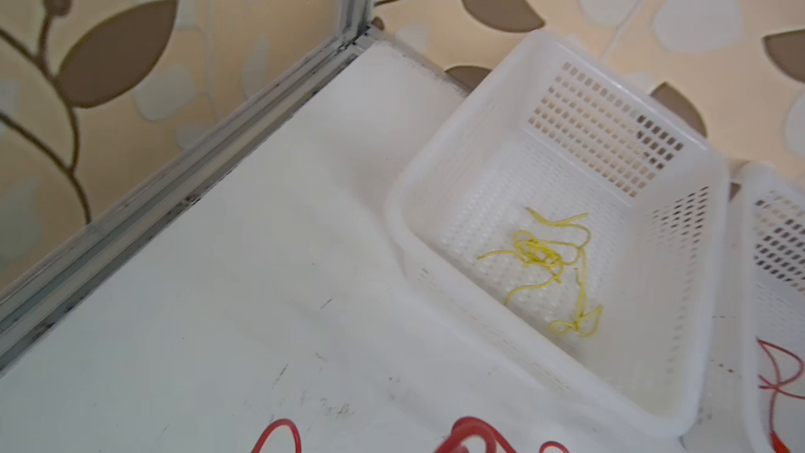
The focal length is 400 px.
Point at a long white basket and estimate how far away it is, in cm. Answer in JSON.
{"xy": [554, 142], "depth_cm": 51.7}
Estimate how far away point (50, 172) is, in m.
0.305
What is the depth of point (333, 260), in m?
0.369
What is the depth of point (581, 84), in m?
0.471
